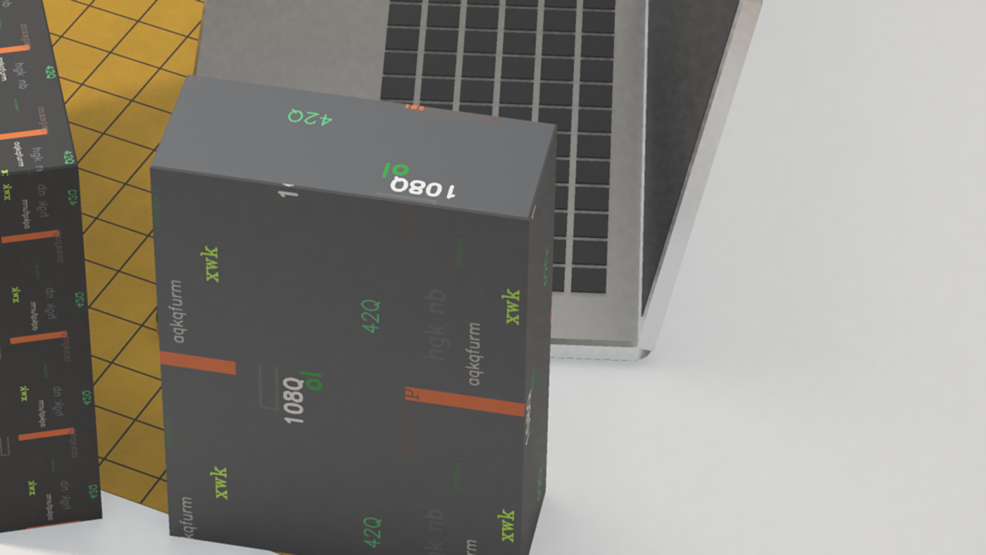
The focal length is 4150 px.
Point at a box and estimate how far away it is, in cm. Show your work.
Pixel: (353, 322)
Endpoints: (157, 312), (550, 324)
Size in pixels = sqrt((550 - 157)^2 + (324 - 312)^2) = 393 px
Physical size ≈ 16.3 cm
Distance from the camera = focal length * physical size / size in pixels = 4150 * 16.3 / 393 = 172.1 cm
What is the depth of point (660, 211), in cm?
186.1
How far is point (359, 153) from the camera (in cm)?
165.3
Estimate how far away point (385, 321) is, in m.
1.675
